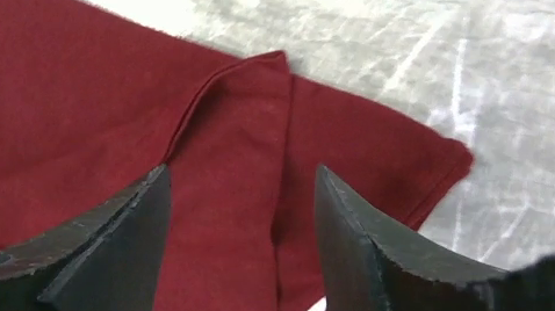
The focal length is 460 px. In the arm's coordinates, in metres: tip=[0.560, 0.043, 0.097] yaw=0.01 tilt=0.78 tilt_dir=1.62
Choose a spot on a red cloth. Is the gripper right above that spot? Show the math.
Red cloth: pixel (29, 101)
Going straight down, the gripper lands at: (253, 146)
Error right in the image ≈ -0.112 m
Error up in the image ≈ 0.021 m
Image right, in the arm's axes = (cos(yaw), sin(yaw)) = (cos(0.01), sin(0.01)) = (1.000, 0.010)
Image up, in the arm's axes = (-sin(yaw), cos(yaw)) = (-0.010, 1.000)
Move = error right × image right + error up × image up = -0.112 × (1.000, 0.010) + 0.021 × (-0.010, 1.000) = (-0.112, 0.020) m
Goal = tip + move = (0.560, 0.043) + (-0.112, 0.020) = (0.448, 0.063) m
Length of the move = √((-0.112)² + 0.020²) = 0.114 m
Lined up (within 0.02 m)? 0.114 ≥ 0.02, so no
